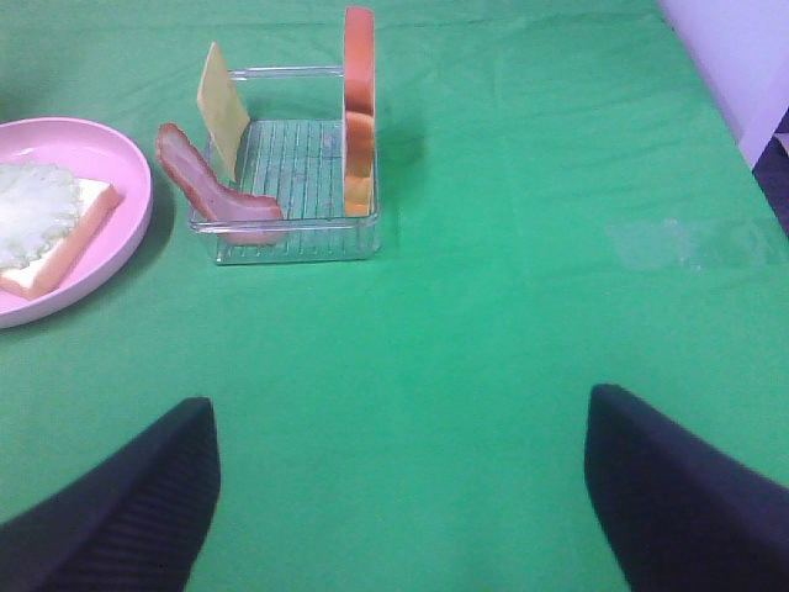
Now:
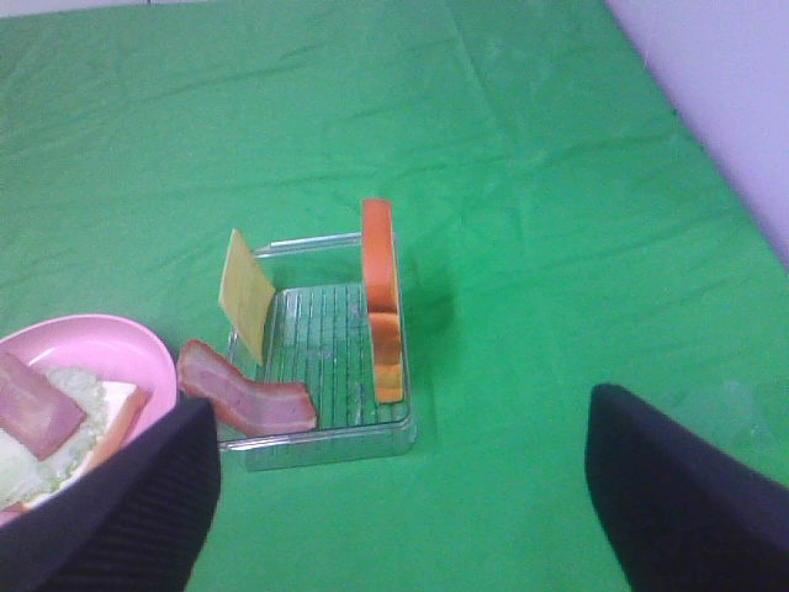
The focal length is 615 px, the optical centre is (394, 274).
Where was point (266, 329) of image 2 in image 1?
[240, 152]
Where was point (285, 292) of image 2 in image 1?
[259, 123]
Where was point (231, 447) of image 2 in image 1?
[203, 228]
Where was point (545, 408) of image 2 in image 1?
[499, 231]
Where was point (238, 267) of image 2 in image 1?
[216, 80]
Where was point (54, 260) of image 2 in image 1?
[28, 77]
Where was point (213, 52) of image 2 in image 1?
out of view
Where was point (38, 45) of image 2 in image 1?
out of view
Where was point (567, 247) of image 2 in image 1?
[536, 103]
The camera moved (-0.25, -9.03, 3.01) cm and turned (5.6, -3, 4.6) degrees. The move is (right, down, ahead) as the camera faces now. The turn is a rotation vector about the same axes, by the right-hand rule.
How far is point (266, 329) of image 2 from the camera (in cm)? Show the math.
In image 1: (240, 152)
Lens distortion: small
Corrected for the turn = (240, 152) rotated by (-5.6, 3, -4.6) degrees = (269, 226)
Disparity in y = 226 − 329 = -103 px
Pixels from centre = 226 − 274 = -48 px
Depth = (focal length × move down − pixels from centre × move ahead) ÷ disparity = (615 × (-9.03) − (-48) × 3.01) ÷ (-103) = (-5553.45 − (-144.48)) ÷ (-103) = -5408.97 ÷ (-103) = 52.5 cm
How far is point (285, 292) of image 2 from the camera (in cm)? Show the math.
In image 1: (259, 123)
Lens distortion: small
Corrected for the turn = (259, 123) rotated by (-5.6, 3, -4.6) degrees = (286, 196)
Disparity in y = 196 − 292 = -96 px
Pixels from centre = 196 − 274 = -78 px
Depth = (focal length × move down − pixels from centre × move ahead) ÷ disparity = (615 × (-9.03) − (-78) × 3.01) ÷ (-96) = (-5553.45 − (-234.78)) ÷ (-96) = -5318.67 ÷ (-96) = 55.4 cm
